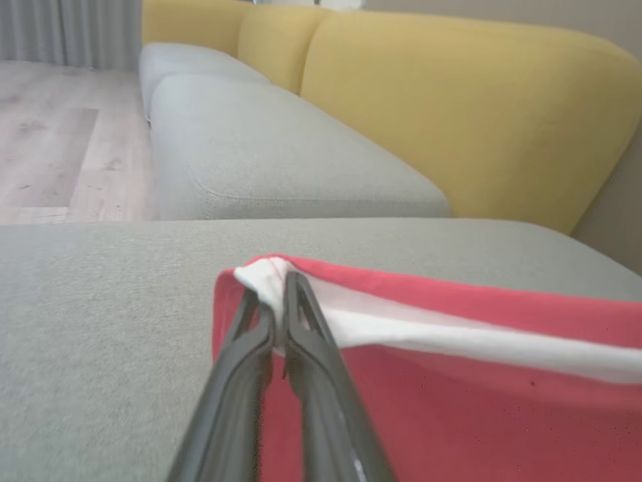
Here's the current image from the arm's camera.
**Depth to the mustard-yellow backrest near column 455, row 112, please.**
0.857 meters

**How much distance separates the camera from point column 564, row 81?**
0.692 meters

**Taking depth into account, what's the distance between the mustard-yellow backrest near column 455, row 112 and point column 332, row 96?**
0.613 meters

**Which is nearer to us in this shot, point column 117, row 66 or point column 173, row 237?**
point column 173, row 237

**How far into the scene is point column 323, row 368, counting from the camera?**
0.073 meters

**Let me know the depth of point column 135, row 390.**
0.203 meters

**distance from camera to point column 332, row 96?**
1.358 meters

